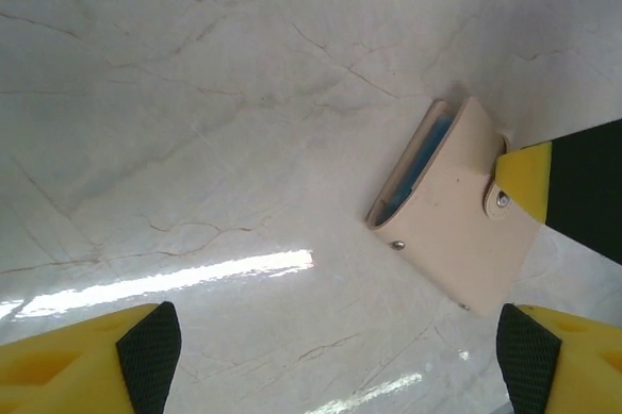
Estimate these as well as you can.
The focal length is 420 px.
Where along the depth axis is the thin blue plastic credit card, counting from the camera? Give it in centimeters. 20.1 centimeters
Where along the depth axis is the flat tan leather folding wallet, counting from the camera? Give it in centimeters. 20.8 centimeters
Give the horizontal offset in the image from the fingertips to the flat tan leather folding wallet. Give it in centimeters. right by 6.7 centimeters
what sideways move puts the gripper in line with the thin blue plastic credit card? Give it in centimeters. right by 3.9 centimeters
